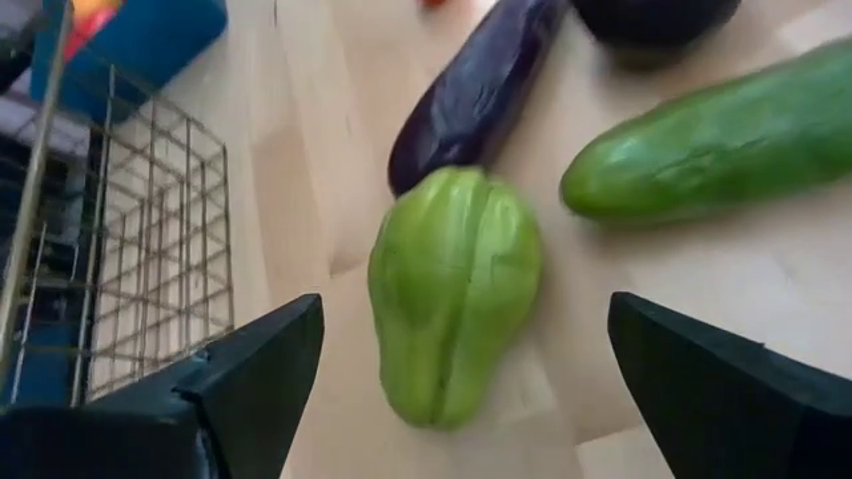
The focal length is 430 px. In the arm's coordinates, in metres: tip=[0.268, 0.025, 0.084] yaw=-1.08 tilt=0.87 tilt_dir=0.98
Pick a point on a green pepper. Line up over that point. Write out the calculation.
Green pepper: pixel (453, 293)
Where the gripper would land: (551, 350)
Gap right in the image ≈ -0.021 m
Gap up in the image ≈ 0.017 m
Image right, in the arm's axes = (cos(yaw), sin(yaw)) = (cos(-1.08), sin(-1.08)) = (0.471, -0.882)
Image up, in the arm's axes = (-sin(yaw), cos(yaw)) = (0.882, 0.471)
Move = gap right × image right + gap up × image up = -0.021 × (0.471, -0.882) + 0.017 × (0.882, 0.471) = (0.005, 0.027) m
Target = tip + move = (0.268, 0.025) + (0.005, 0.027) = (0.273, 0.052) m
Length of the move = √(0.005² + 0.027²) = 0.027 m
Lined up before moving (within 0.02 m)? 0.027 ≥ 0.02, so no
